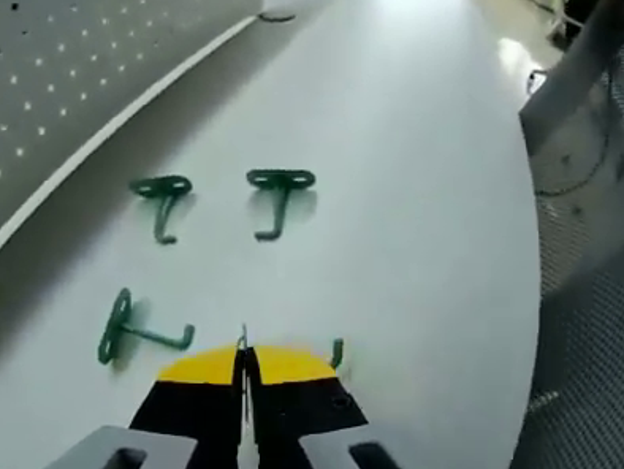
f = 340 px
Find the depth of the white table seen at (409, 116). (in centimeters)
Answer: About 27.6 cm.
Report the depth value at pixel (81, 279). (in centimeters)
Answer: About 17.9 cm.
What's the camera's distance to pixel (414, 423) in centimeters?
Answer: About 14.2 cm.
Which one is more in the foreground, pixel (271, 415) or pixel (170, 297)?
Answer: Pixel (271, 415).
